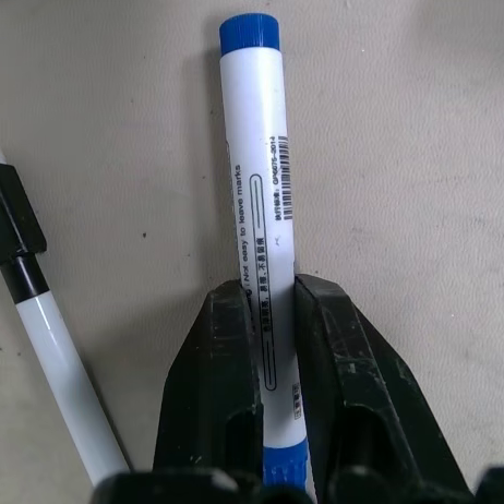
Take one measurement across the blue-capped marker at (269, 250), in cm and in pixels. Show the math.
Actual size ≈ 1.2 cm
Opposite edges: (239, 253), (293, 249)
Size in the image = √((293 − 239)² + (253 − 249)²) = 54 px
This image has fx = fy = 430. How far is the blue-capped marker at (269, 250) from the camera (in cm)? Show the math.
Distance = focal length × actual size ÷ size in the image = 430 × 1.2 ÷ 54 = 9.6 cm
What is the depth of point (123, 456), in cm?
11.1
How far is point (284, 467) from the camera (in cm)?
9.9
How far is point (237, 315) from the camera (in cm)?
7.9
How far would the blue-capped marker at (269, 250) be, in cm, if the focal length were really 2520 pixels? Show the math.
Distance = focal length × actual size ÷ size in the image = 2520 × 1.2 ÷ 54 = 56.0 cm
